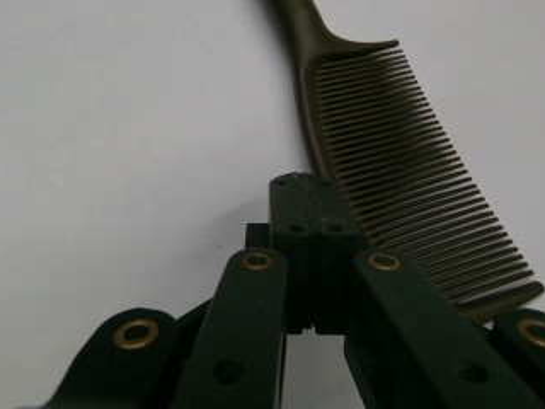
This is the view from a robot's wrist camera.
the spot at [104, 287] depth (from camera): 11.6 centimeters.
the spot at [198, 77] distance to camera: 15.0 centimeters.
distance the spot at [281, 79] to the spot at [516, 222]: 10.0 centimeters.
estimated depth of the spot at [80, 339]: 11.0 centimeters.
the spot at [80, 339] / the spot at [198, 77] distance: 10.4 centimeters.
greater camera distance (the spot at [516, 222], the spot at [281, 79]): The spot at [281, 79].
the spot at [448, 287] distance to camera: 10.2 centimeters.
camera-to-spot at [212, 263] distance: 11.8 centimeters.
